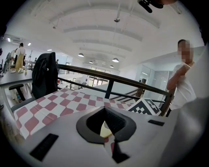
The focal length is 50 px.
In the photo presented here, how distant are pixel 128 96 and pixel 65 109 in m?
0.728

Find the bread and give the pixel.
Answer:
[105, 130]

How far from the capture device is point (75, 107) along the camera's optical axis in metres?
0.299

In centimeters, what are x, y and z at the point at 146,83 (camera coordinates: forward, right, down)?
(307.2, 319.1, 1.0)

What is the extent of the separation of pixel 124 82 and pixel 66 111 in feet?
2.073

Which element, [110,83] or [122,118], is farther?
[110,83]

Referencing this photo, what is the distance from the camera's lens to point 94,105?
0.390 meters

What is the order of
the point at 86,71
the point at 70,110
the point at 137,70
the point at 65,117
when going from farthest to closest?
the point at 137,70 → the point at 86,71 → the point at 70,110 → the point at 65,117

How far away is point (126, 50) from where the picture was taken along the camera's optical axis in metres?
3.274

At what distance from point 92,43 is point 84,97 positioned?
4475 millimetres

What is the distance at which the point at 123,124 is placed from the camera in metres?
0.052

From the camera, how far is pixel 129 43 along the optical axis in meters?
2.496

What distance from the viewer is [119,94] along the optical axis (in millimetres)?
639

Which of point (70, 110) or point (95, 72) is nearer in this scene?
point (70, 110)

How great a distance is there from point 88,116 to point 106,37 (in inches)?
155.36

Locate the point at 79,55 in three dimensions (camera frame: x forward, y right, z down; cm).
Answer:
(338.7, -198.5, -224.0)

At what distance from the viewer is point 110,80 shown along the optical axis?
0.603 m

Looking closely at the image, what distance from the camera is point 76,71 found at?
1.932 ft
